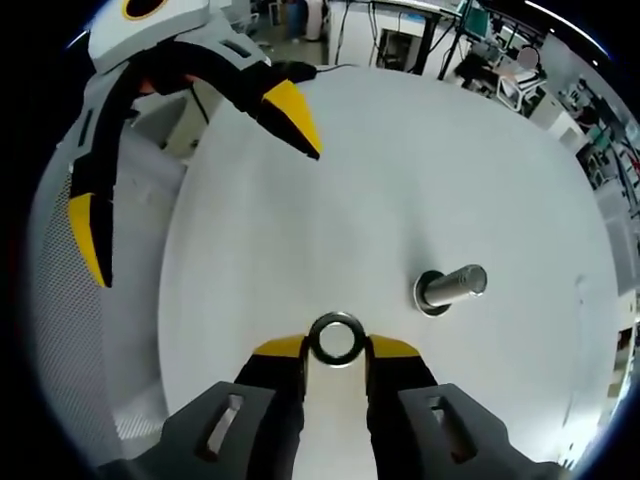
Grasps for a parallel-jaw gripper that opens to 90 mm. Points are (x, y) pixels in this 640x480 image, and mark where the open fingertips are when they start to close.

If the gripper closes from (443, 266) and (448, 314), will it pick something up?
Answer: Yes

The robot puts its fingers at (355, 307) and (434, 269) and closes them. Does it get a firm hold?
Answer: No

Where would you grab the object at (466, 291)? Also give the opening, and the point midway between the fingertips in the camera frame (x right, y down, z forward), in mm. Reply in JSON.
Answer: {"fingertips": [[430, 248], [462, 329]], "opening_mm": 58, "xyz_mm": [76, 29, 117]}

